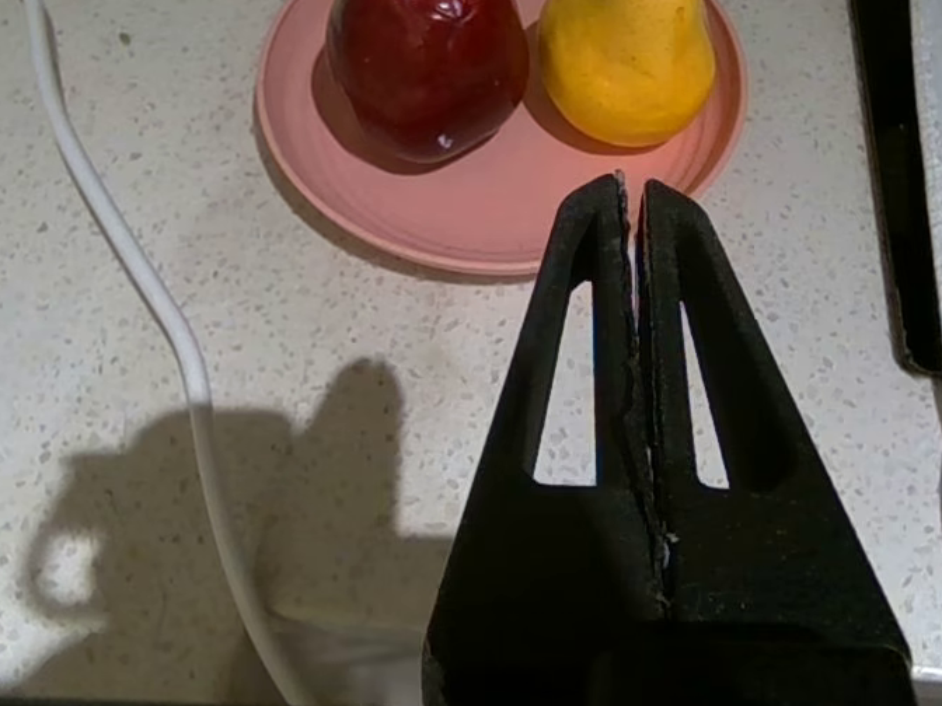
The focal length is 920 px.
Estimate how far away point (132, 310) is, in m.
0.338
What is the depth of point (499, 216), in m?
0.362
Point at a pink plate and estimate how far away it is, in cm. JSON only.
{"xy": [457, 217], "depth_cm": 36.1}
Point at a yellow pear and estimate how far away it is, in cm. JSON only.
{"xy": [620, 39], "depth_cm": 33.4}
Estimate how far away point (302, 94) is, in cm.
38.2
